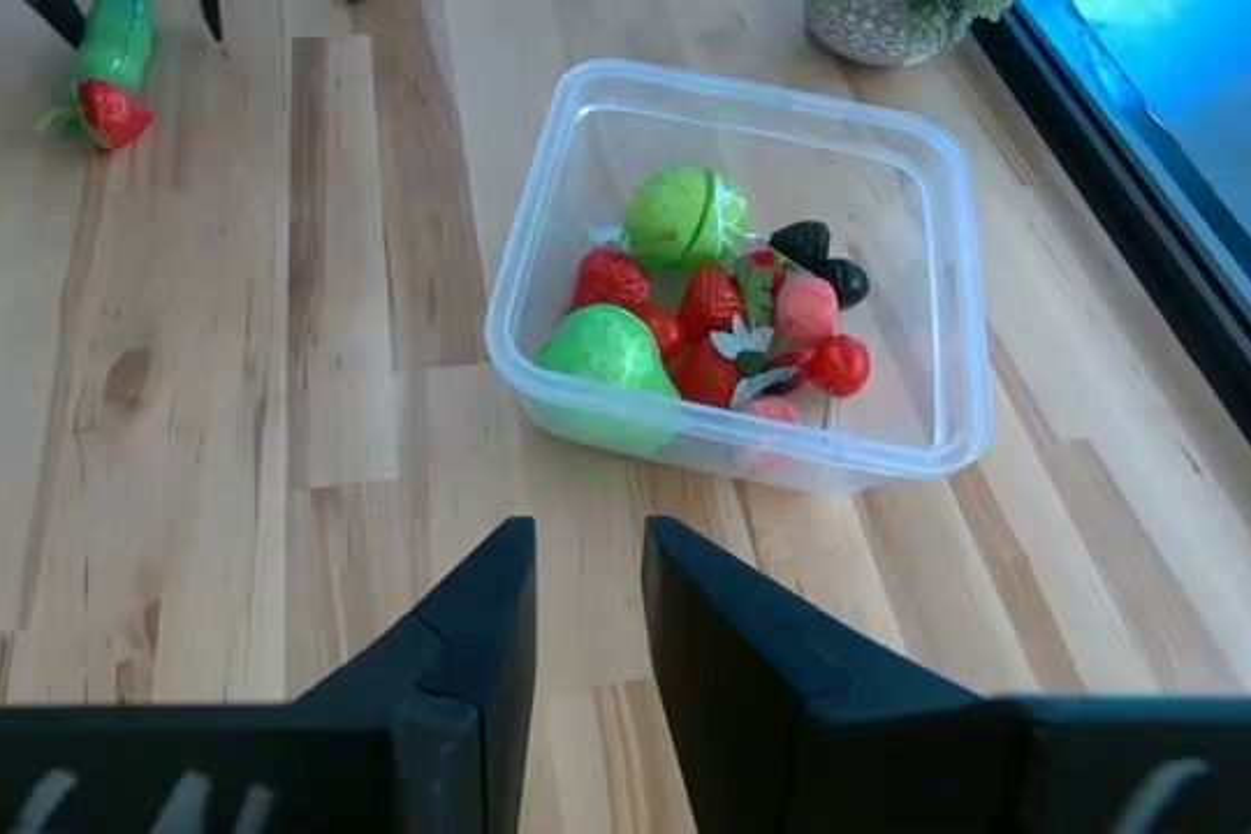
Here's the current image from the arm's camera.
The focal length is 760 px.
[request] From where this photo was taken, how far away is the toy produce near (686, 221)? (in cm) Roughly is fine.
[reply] 31 centimetres
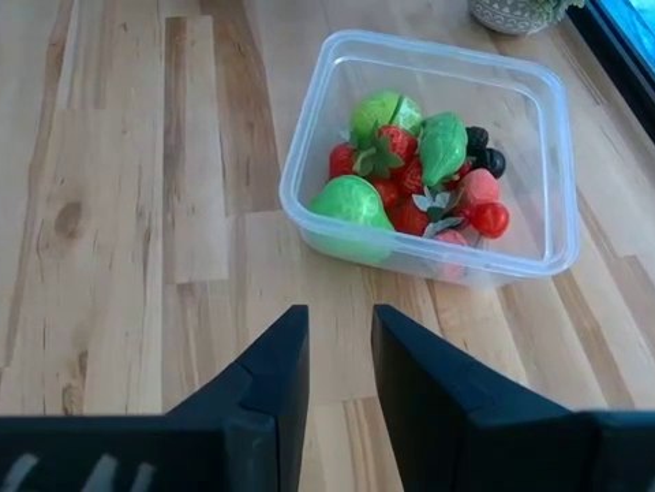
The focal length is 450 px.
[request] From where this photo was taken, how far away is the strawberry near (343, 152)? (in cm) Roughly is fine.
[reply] 32 centimetres
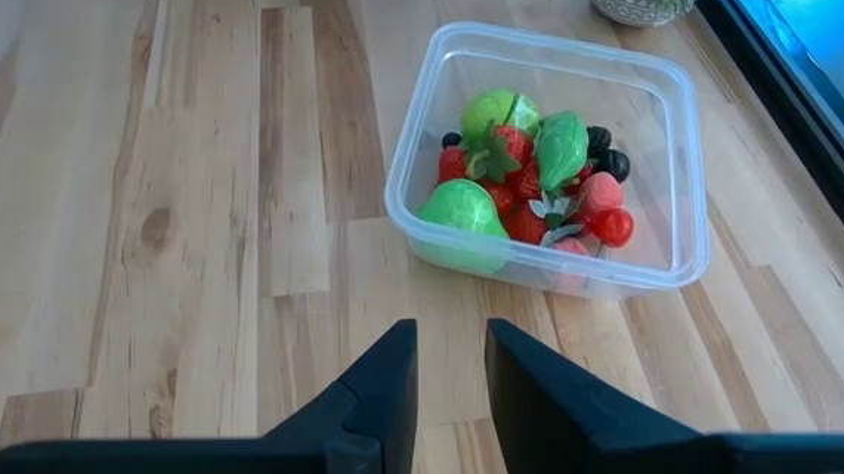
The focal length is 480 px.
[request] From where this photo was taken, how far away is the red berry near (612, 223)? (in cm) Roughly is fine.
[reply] 30 centimetres
